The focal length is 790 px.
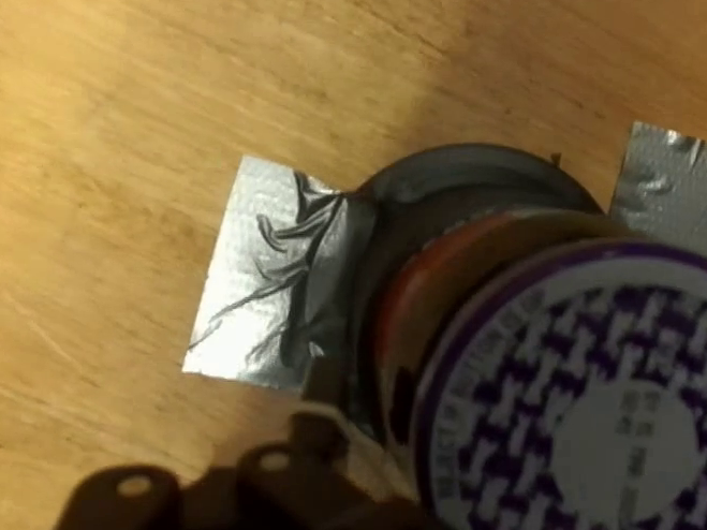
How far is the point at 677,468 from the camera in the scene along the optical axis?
12.3 cm

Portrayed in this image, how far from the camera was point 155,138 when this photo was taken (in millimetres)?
242

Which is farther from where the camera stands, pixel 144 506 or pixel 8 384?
pixel 8 384

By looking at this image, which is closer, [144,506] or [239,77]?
[144,506]

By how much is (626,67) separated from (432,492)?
6.74 inches

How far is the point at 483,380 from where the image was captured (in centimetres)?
12.2

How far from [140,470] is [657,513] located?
0.263 ft

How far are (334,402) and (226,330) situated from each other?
0.398 ft

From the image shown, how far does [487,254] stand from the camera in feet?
0.476

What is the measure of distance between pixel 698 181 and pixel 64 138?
19.7 cm

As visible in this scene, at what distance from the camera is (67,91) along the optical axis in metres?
0.239

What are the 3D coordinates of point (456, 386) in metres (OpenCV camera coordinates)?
(0.016, 0.019, 0.122)

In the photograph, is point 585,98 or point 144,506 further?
point 585,98

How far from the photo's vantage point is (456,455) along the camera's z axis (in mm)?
122

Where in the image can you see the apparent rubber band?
(321, 408)

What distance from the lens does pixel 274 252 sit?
0.247m

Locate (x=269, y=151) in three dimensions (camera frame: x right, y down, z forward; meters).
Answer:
(-0.025, -0.035, 0.243)

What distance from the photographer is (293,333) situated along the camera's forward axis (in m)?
0.250
